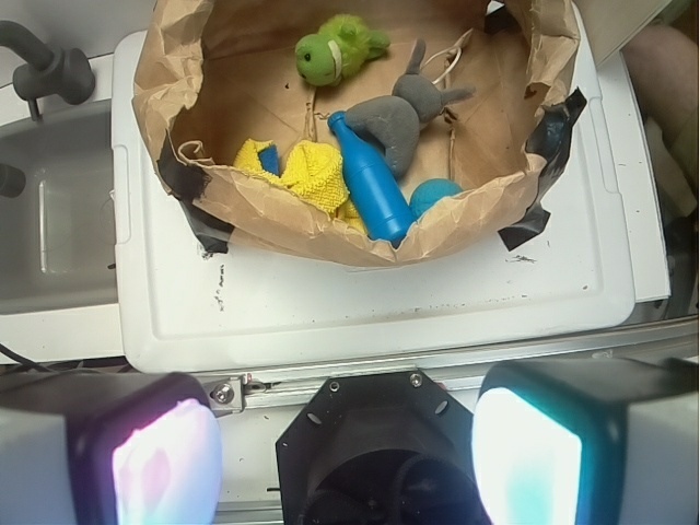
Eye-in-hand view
- Along the viewing direction, how far away is the green animal?
- 25.2 centimeters or so.
- I'm curious how long the green animal is.
- Approximately 6.2 centimeters.
- Estimate the camera's range to the grey plush.
- Maybe 24.6 centimeters.
- What is the distance between the camera and the yellow cloth?
- The depth is 24.3 centimeters.
- Could you tell me how far apart the grey plush located at (405, 115) and the white tray located at (360, 311) really are?
- About 14.2 centimeters, straight-line.
